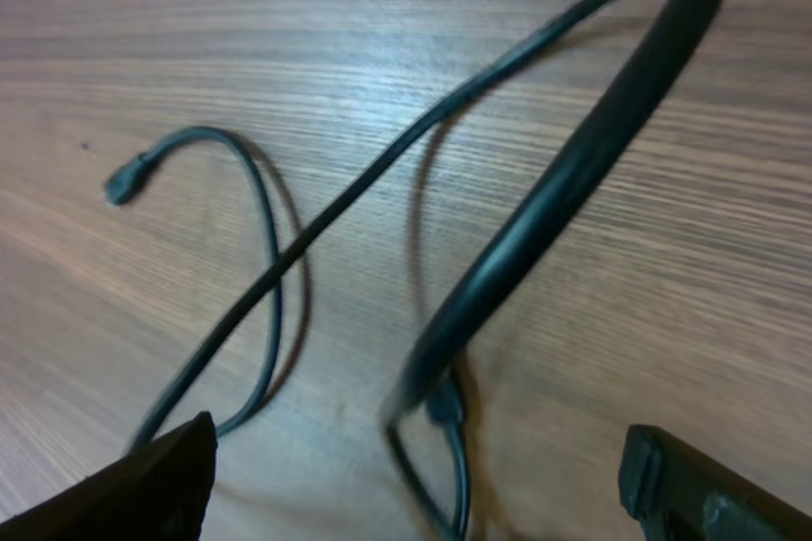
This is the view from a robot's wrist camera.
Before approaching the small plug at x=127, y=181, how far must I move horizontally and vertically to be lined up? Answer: left 168 mm, then up 4 mm
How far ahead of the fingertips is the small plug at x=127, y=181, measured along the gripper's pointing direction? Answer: 194 mm
